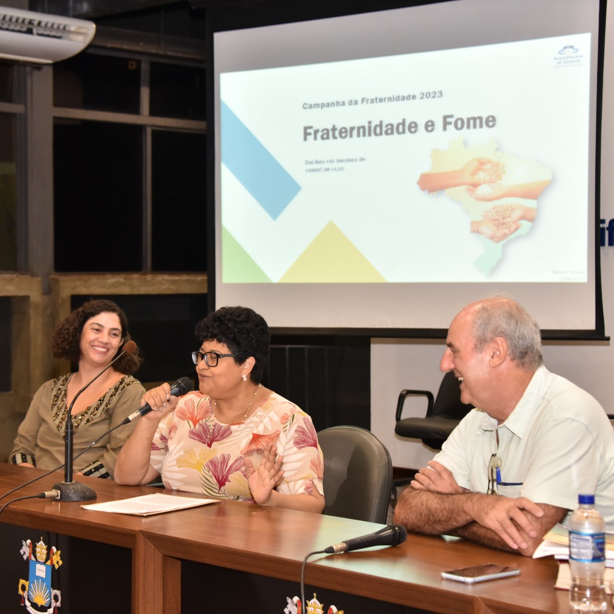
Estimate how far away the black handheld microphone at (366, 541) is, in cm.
193.8
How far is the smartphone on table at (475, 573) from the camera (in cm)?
172.9
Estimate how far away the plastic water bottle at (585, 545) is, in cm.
162.4
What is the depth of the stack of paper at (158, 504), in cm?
241.4
